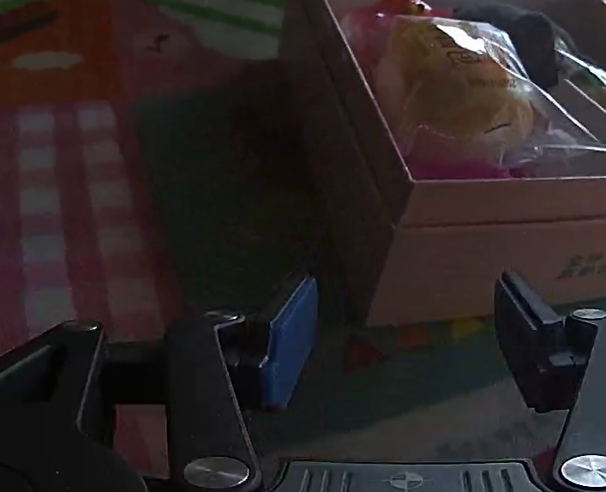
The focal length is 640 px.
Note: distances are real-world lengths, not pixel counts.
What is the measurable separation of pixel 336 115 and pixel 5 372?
0.188 meters

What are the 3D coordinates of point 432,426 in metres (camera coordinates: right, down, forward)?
(0.042, 0.062, 0.210)

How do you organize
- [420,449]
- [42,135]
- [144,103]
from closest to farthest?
[420,449], [42,135], [144,103]

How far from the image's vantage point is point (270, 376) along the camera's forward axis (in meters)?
0.103

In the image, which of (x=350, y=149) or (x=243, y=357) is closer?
(x=243, y=357)

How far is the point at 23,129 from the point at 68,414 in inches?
9.68

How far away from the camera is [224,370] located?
90 millimetres

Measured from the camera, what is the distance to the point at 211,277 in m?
0.244

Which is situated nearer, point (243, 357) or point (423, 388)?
point (243, 357)

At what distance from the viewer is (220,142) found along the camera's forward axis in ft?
0.990

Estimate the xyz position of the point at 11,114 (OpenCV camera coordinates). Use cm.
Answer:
(-14.7, -5.9, 29.2)

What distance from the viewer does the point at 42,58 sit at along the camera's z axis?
0.330 meters

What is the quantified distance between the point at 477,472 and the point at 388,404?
0.153m

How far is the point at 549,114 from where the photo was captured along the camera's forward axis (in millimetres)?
232

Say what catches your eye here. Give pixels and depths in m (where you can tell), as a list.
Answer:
- pink toy [394,8]
- wrapped bun [471,89]: 0.217 m
- pink cardboard box [574,252]: 0.228 m

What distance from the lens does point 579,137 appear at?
222mm

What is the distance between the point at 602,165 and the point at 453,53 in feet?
0.235

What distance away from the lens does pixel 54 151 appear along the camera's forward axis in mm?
279
